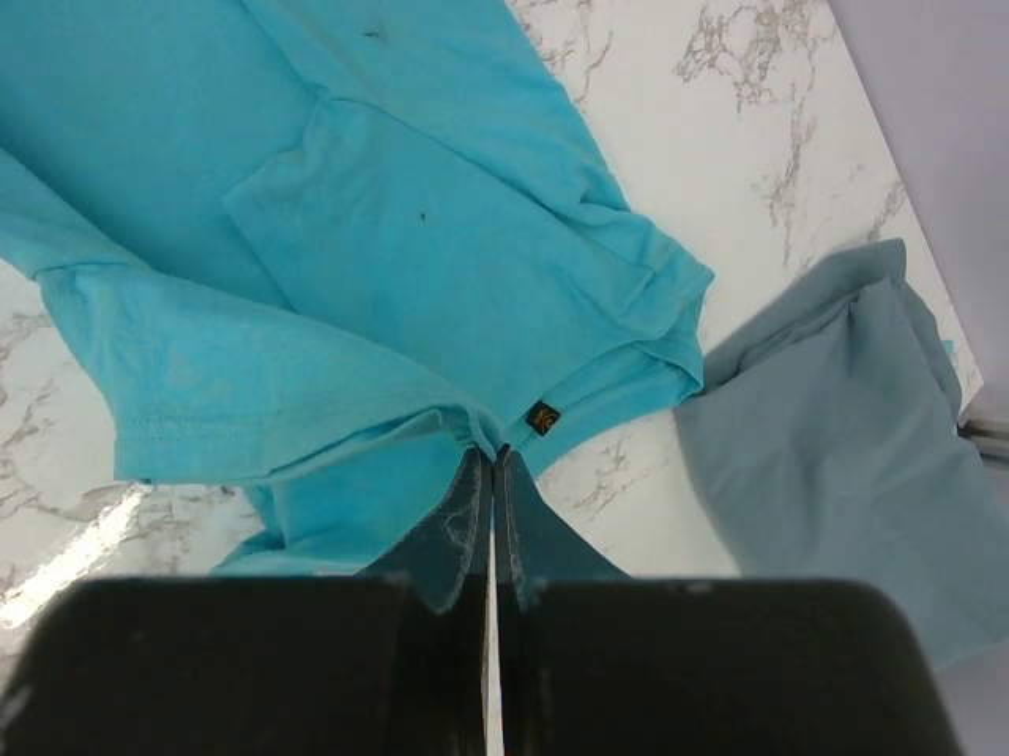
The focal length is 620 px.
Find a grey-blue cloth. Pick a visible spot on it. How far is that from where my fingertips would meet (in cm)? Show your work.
Where the fingertips would meet: pixel (493, 465), depth ≈ 14.9 cm
Grey-blue cloth: pixel (836, 471), depth ≈ 38.4 cm
Ahead = object depth - fingertip depth = 38.4 - 14.9 = 23.5 cm
Right of the fingertips ≈ 21.2 cm
Down from the fingertips ≈ 3.7 cm
Distance = √(ahead² + right² + down²) = √(23.5² + 21.2² + 3.7²) = 31.9 cm
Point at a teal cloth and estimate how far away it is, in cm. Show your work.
Location: (323, 235)
Opposite edges: (41, 286), (705, 286)
Size in the image = 705 - 41 = 664 px
True size ≈ 30.7 cm
Depth = focal length × true size / size in the image = 620 × 30.7 / 664 = 28.7 cm
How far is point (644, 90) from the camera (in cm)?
35.2
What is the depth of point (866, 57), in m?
0.414
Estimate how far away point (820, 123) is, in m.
0.412
